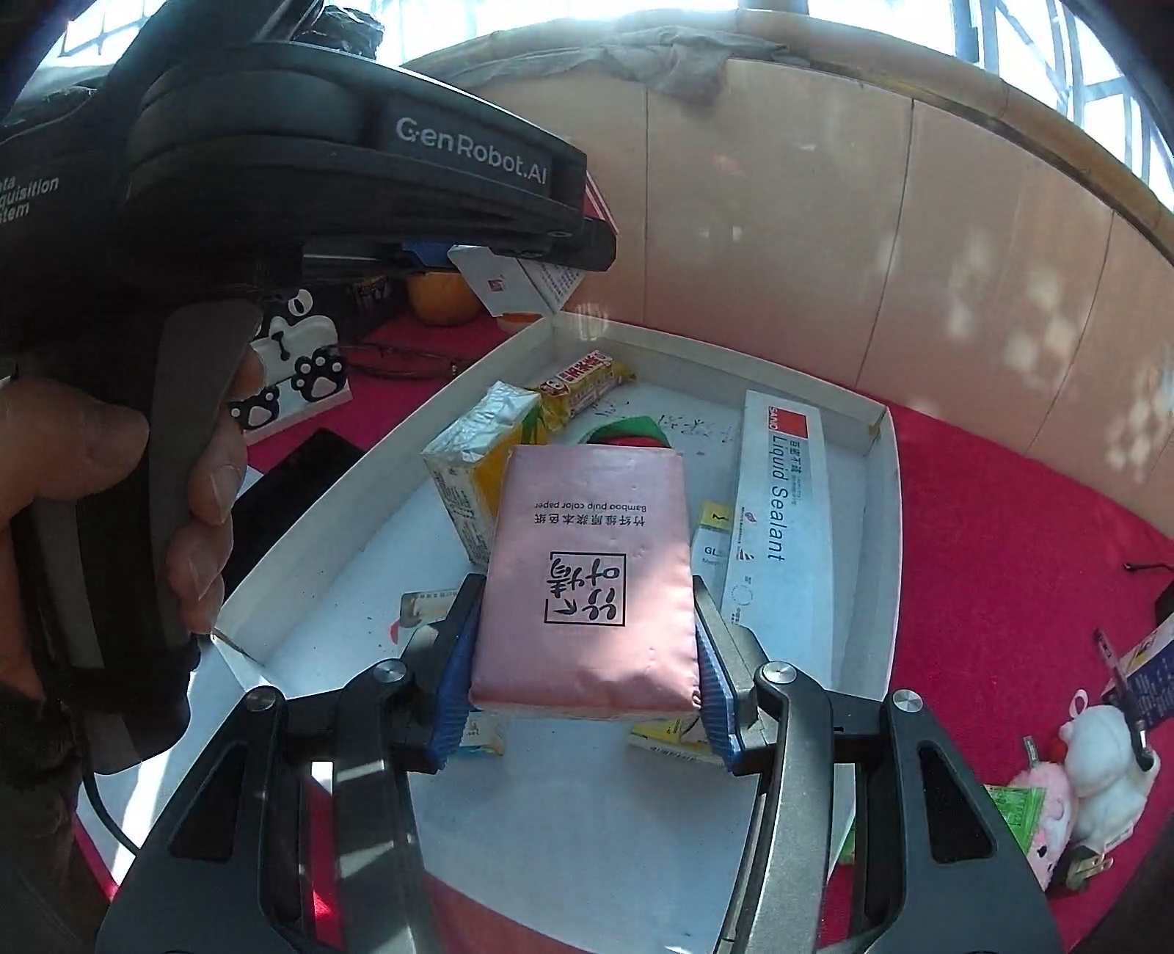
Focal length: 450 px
- Relative to where the snack bar is, is the yellow carton at (470, 463) closer to the lens or farther from it?
- Closer.
- Considering only the vertical axis of the image, is the pink tissue pack down or up from the snack bar?
- Down.
- Hey, how would you shift the yellow carton at (470, 463) so it ends up where the sealant box at (782, 507) is? Use the camera's left/right, up/down and forward/back. I need it in centimeters.
- 12.1 cm right, 1.7 cm down and 1.0 cm forward.
- Which is true of the pink tissue pack compared with the sealant box at (782, 507): it is farther from the camera, or it is closer to the camera?
- Closer.
- Quick check: is the pink tissue pack more than 9 cm wide? True or false?
- False.
- The snack bar stays put; if you carried the sealant box at (782, 507) there, would you move it right or left across the image?
- Left.
